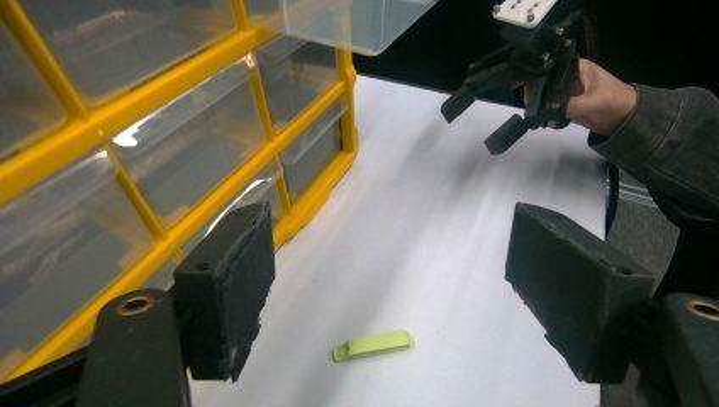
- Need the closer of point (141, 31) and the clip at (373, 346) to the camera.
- Point (141, 31)
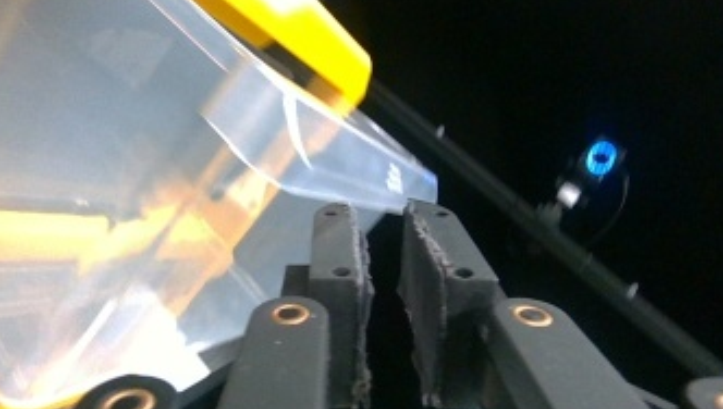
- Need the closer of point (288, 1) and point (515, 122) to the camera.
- Point (288, 1)
